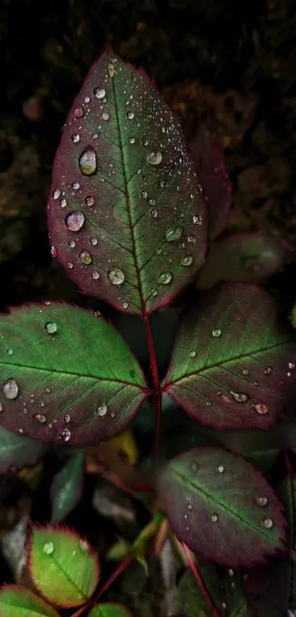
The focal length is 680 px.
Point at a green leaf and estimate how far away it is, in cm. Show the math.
Pixel: (125, 194)
Opposite edges: (107, 51), (142, 315)
Apparent span = √((142 - 107)² + (315 - 51)²) = 266 px
Physical span ≈ 4.2 cm
Depth = focal length × physical span / apparent span = 680 × 4.2 / 266 = 10.7 cm
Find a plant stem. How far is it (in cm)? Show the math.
Pixel: (155, 386)
Opposite edges: (148, 315), (158, 462)
Apparent span = √((158 - 148)² + (462 - 315)²) = 147 px
Physical span ≈ 2.6 cm
Depth = focal length × physical span / apparent span = 680 × 2.6 / 147 = 12.0 cm
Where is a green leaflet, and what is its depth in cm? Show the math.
Pixel: (62, 565)
Opposite edges: (40, 527), (83, 602)
Apparent span = √((83 - 40)² + (602 - 527)²) = 86 px
Physical span ≈ 1.5 cm
Depth = focal length × physical span / apparent span = 680 × 1.5 / 86 = 11.9 cm
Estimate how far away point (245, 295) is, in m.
0.12
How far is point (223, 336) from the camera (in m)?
0.12
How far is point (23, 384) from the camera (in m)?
0.11
